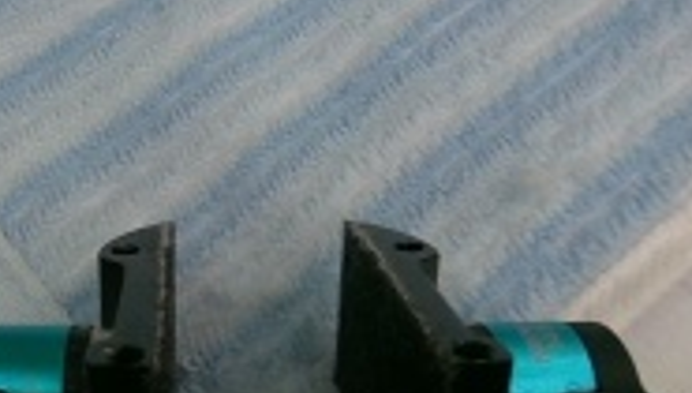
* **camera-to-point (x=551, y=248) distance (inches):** 5.0
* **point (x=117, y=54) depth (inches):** 5.4
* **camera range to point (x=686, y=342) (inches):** 4.8
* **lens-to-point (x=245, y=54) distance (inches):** 5.6
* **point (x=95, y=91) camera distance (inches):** 5.2
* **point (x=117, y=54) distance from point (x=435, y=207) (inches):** 2.3
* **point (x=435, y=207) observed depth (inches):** 5.1
